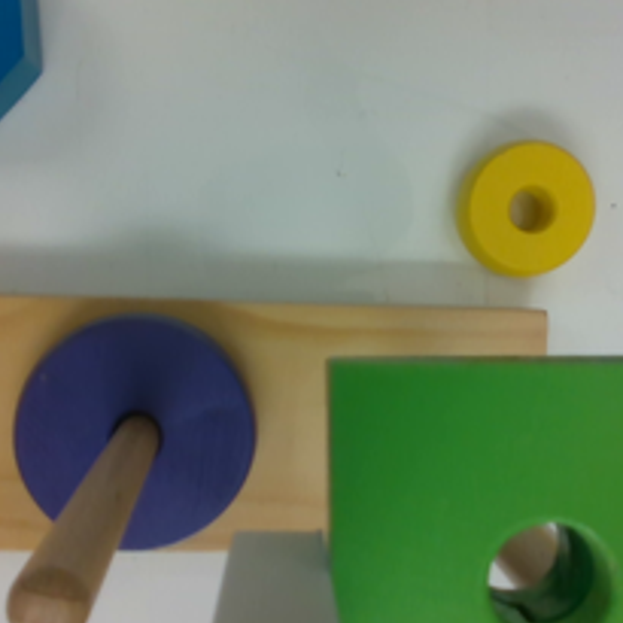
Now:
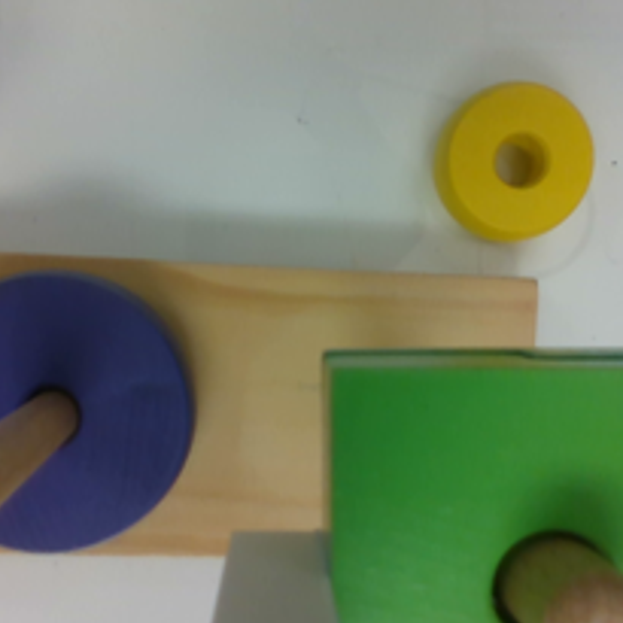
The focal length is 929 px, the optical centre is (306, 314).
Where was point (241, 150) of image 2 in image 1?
[288, 201]
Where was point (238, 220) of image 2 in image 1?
[286, 261]
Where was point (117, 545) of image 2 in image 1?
[191, 543]
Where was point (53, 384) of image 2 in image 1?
[139, 410]
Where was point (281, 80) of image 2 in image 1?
[322, 140]
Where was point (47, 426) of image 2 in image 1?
[144, 449]
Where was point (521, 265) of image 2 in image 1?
[533, 299]
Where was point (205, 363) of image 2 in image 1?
[262, 388]
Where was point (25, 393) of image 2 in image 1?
[116, 418]
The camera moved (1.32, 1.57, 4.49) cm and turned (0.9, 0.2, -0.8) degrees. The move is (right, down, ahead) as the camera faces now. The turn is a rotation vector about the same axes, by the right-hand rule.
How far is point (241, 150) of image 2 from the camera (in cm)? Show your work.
Same point in image 1: (288, 201)
Lens distortion: small
With the camera's turn undone = (288, 201) rotated by (-0.9, -0.2, 0.8) degrees = (286, 216)
Shift in y = 216 − 150 = 66 px
Pixels from centre = 216 − 314 = -98 px
Depth = (focal length × move down − pixels from centre × move ahead) / shift = (929 × 1.57 − (-98) × 4.49) / 66 = (1458.53 − (-440.02)) / 66 = 1898.55 / 66 = 28.8 cm
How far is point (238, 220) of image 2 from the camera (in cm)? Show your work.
Same point in image 1: (286, 261)
Lens distortion: small
With the camera's turn undone = (286, 261) rotated by (-0.9, -0.2, 0.8) degrees = (283, 275)
Shift in y = 275 − 220 = 55 px
Pixels from centre = 275 − 314 = -39 px
Depth = (focal length × move down − pixels from centre × move ahead) / shift = (929 × 1.57 − (-39) × 4.49) / 55 = (1458.53 − (-175.11)) / 55 = 1633.64 / 55 = 29.7 cm
